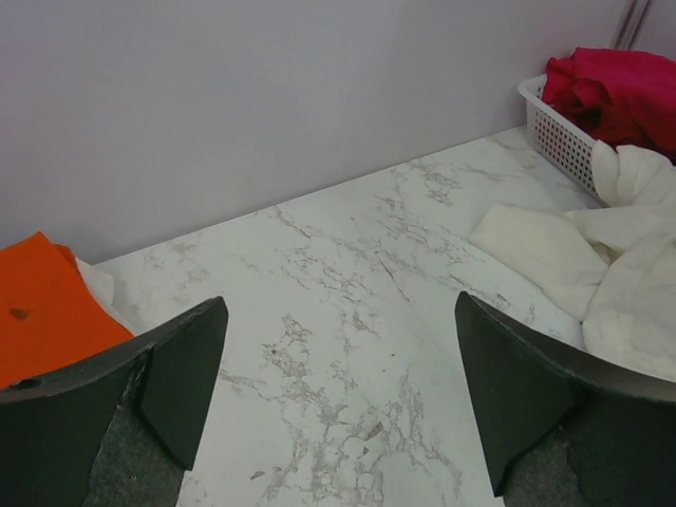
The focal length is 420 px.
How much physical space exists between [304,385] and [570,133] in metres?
0.523

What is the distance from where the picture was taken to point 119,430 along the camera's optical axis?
79mm

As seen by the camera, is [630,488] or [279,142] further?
[279,142]

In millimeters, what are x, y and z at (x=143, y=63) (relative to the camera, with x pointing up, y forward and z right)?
(224, 480, -235)

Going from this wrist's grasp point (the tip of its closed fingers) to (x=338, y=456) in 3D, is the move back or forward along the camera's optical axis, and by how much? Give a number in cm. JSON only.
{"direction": "forward", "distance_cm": 27.4}

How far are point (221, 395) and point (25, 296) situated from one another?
23.6 cm

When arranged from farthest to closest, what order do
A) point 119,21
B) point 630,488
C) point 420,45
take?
1. point 420,45
2. point 119,21
3. point 630,488

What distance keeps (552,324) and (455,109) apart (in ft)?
1.312

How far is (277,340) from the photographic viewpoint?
520mm

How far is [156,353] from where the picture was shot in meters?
0.095

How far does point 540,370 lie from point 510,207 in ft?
1.863

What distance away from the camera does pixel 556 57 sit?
71.5 cm

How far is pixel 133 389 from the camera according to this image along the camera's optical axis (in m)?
0.084

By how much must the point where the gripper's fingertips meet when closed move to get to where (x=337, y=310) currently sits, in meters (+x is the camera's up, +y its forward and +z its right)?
(-0.054, 0.395, -0.007)

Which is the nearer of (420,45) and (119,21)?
(119,21)

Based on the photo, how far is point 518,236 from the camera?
0.591 meters

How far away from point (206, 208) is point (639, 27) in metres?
0.803

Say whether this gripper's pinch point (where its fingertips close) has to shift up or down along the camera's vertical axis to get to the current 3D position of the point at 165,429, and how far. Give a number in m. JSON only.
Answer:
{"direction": "down", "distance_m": 0.023}

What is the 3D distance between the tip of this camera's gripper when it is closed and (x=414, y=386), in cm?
35.4

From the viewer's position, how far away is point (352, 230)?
64.2 cm

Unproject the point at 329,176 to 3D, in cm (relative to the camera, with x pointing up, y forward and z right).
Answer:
(13.3, 70.6, -2.6)

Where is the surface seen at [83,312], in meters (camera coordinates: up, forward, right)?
(-0.063, 0.448, -0.285)

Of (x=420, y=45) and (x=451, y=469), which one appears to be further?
(x=420, y=45)

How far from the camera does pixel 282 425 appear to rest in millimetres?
449

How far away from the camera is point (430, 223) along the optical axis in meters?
0.639

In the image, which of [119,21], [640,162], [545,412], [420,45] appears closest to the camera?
[545,412]

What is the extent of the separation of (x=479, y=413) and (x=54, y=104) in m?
0.558
